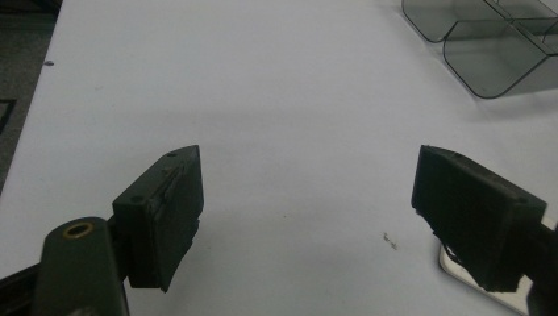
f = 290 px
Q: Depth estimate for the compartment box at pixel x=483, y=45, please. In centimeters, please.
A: About 18.7 centimeters
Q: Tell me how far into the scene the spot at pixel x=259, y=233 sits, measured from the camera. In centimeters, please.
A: About 12.0 centimeters
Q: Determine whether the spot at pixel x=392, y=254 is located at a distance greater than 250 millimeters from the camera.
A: No
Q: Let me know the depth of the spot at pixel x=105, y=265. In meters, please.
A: About 0.050 meters
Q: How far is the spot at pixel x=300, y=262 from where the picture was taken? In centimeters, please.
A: About 11.6 centimeters
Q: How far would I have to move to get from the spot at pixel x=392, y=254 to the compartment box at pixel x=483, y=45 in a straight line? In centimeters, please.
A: About 15.7 centimeters
